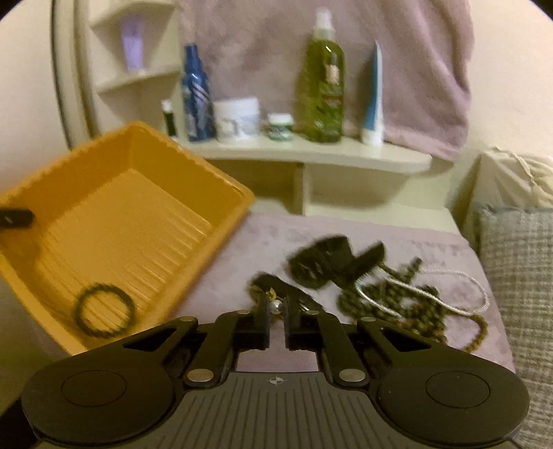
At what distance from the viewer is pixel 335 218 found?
334 millimetres

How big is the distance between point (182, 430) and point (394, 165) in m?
0.297

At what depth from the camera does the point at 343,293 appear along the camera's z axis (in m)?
0.233

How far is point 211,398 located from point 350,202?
0.367 meters

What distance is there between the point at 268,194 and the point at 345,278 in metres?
0.212

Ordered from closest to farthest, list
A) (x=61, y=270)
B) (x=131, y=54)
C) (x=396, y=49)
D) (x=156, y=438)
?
(x=156, y=438)
(x=61, y=270)
(x=396, y=49)
(x=131, y=54)

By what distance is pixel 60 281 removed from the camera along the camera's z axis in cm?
19.4

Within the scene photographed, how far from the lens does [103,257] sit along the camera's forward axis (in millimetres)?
239

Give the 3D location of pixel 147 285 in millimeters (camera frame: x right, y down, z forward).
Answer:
(-131, 48, 247)

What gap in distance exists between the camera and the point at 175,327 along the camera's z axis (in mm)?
79

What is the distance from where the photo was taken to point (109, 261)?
0.785 ft

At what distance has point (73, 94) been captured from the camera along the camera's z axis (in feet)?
1.194

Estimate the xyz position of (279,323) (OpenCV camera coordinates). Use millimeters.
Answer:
(6, 71, 213)

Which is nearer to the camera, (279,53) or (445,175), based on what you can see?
(279,53)

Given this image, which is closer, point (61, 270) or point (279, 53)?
point (61, 270)

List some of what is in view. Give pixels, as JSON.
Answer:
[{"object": "pearl trinket", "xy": [275, 306]}]

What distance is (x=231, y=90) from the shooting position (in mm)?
327

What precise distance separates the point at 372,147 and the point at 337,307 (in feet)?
0.660
